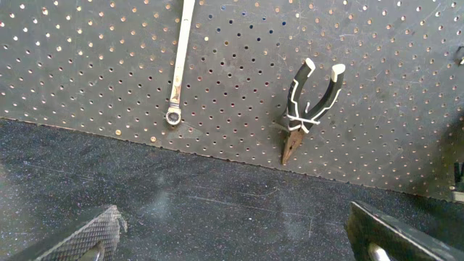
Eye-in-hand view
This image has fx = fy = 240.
For alignment with the pegboard at pixel (86, 65), how should the TCP move sideways and vertically in the tool frame?
=> To face the pegboard at pixel (86, 65) head-on, the hand should translate 20.4 centimetres to the left and 1.3 centimetres up.
For alignment with the silver wrench at pixel (178, 65), how should the TCP move sideways and vertically in the tool frame?
=> To face the silver wrench at pixel (178, 65) head-on, the hand should translate 7.9 centimetres to the left and 1.4 centimetres up.
How much further along its pointing direction must the tool tip go to reach the level of the silver wrench at pixel (178, 65)?
=> The forward offset of the silver wrench at pixel (178, 65) from the gripper's fingertips along the tool axis is 23.8 centimetres.
